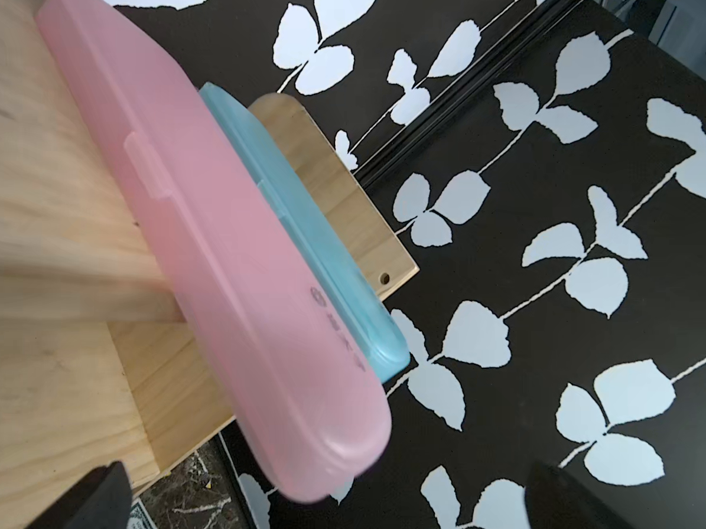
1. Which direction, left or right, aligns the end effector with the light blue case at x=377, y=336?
Right.
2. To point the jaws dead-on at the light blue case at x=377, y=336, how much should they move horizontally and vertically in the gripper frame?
Right: 0.9 in, then down: 1.6 in.
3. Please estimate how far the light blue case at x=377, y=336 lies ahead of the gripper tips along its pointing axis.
4.3 in.
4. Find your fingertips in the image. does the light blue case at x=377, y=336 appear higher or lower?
Higher.
